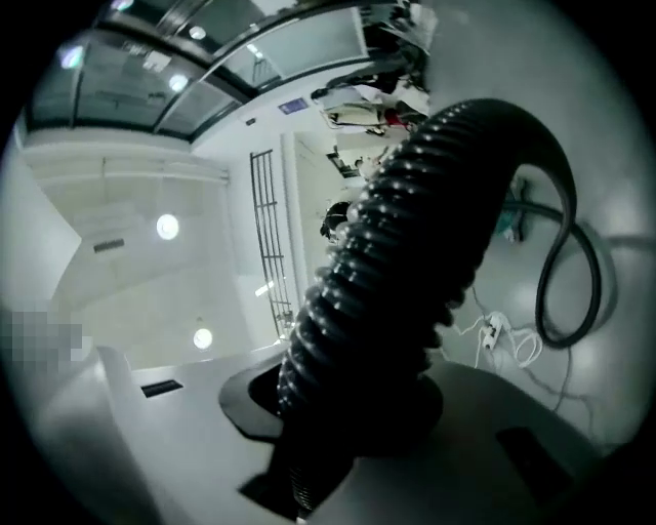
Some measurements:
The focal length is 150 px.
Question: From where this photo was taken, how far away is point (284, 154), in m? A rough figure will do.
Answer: ~2.97 metres

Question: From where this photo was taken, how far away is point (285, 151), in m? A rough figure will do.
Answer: ~2.95 metres

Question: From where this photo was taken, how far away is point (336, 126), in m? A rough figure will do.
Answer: ~2.42 metres

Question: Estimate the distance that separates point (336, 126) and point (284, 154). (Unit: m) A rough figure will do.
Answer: ~1.30 metres

